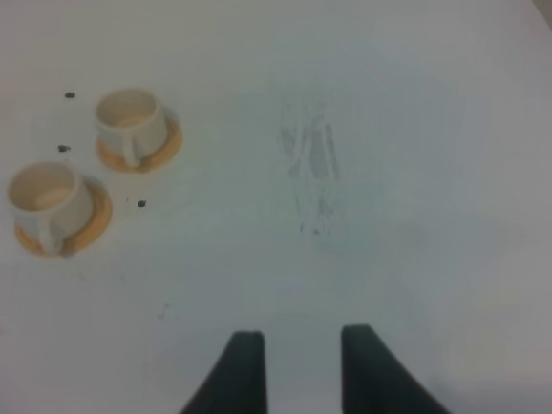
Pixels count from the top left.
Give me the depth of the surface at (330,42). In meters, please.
Somewhere near 0.53 m.
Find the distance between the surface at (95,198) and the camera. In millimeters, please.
I'd say 416 mm.
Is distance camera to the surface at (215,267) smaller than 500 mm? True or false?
true
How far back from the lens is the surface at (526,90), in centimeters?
It's 48 cm away.
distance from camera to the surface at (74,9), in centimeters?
58 cm from the camera.
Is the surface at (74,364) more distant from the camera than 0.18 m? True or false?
false
